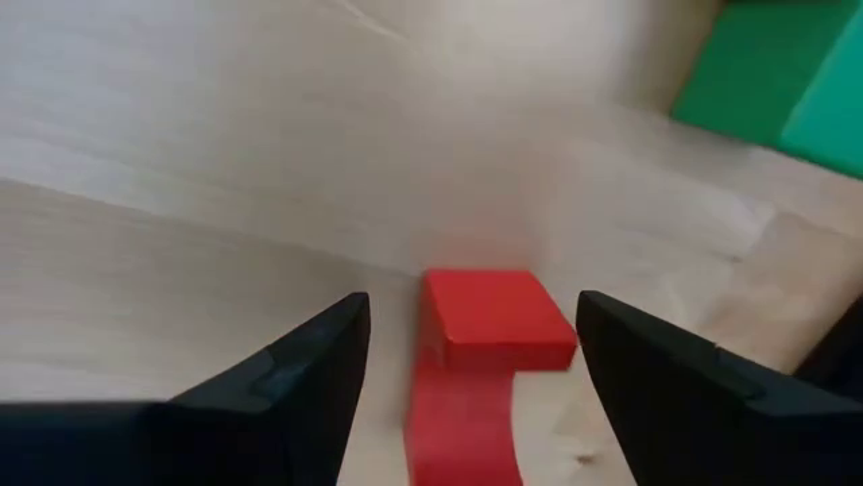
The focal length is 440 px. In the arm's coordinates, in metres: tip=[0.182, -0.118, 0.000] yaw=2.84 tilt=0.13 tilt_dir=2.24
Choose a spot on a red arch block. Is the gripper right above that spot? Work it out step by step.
Red arch block: pixel (487, 336)
Spot straight below the gripper: (473, 317)
Gap right in the picture ≈ -0.001 m
Gap up in the picture ≈ 0.005 m (measured parallel to the ground, though from here the point appears below the landing spot)
Picture right, in the arm's axes = (cos(yaw), sin(yaw)) = (cos(2.84), sin(2.84)) = (-0.955, 0.297)
Picture up, in the arm's axes = (-sin(yaw), cos(yaw)) = (-0.297, -0.955)
Move = gap right · picture right + gap up · picture up = -0.001 · (-0.955, 0.297) + 0.005 · (-0.297, -0.955) = (-0.001, -0.005) m
New position = tip + move = (0.182, -0.118) + (-0.001, -0.005) = (0.181, -0.123) m
Distance to move = √((-0.001)² + (-0.005)²) = 0.005 m
Lined up (within 0.02 m)? 0.005 < 0.02, so yes
